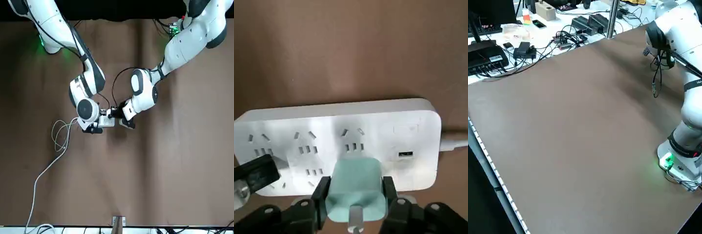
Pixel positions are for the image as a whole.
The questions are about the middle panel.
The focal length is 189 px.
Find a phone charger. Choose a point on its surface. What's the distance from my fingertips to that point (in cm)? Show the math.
Where the fingertips would meet: at (358, 184), depth ≈ 15.6 cm
Phone charger: at (355, 192), depth ≈ 12.4 cm
Forward = object depth - fingertip depth = 12.4 - 15.6 = -3.2 cm
Right of the fingertips ≈ 0.0 cm
Down from the fingertips ≈ -0.5 cm
Total distance = √(forward² + right² + down²) = √((-3.2)² + 0.0² + (-0.5)²) = 3.2 cm
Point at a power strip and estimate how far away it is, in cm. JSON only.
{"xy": [417, 128], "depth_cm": 15.5}
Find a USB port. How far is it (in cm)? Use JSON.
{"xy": [406, 154], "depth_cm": 16.6}
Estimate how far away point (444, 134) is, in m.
0.190
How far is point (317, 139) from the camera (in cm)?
16.0
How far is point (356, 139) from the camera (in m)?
0.159
